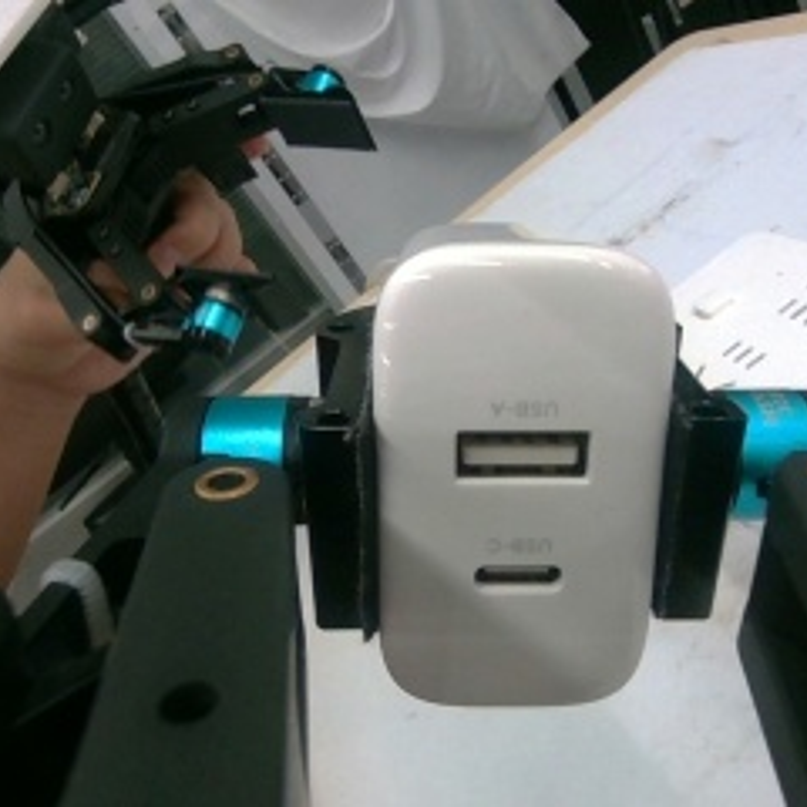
To hide the white charger, which half of the photo should you cover, the right or left?
Answer:
right
A hand reaching in from which edge of the photo is less likely to knock the white charger, left or right?
Answer:
left
